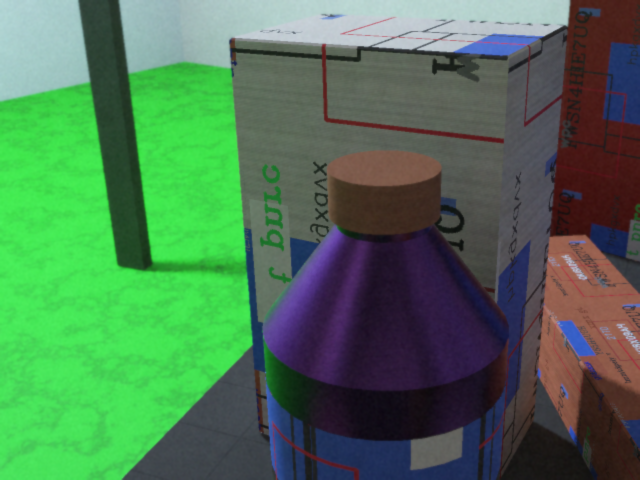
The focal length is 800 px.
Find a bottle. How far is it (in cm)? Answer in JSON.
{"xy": [385, 340], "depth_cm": 19.9}
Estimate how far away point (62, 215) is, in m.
2.36
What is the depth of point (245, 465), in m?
0.34
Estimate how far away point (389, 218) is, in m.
0.20
